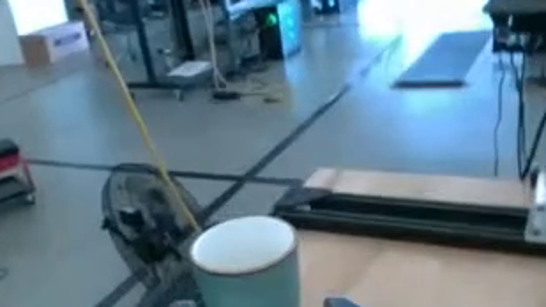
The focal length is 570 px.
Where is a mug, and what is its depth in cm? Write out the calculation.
Location: (248, 292)
Opposite edges: (203, 296), (300, 291)
Size in the image = sqrt((300 - 203)**2 + (296 - 291)**2) = 97 px
True size ~ 8.2 cm
Depth = focal length * true size / size in the image = 570 * 8.2 / 97 = 48.2 cm
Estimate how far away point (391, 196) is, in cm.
73.7
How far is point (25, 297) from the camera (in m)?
2.36
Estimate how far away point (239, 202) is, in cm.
283.8
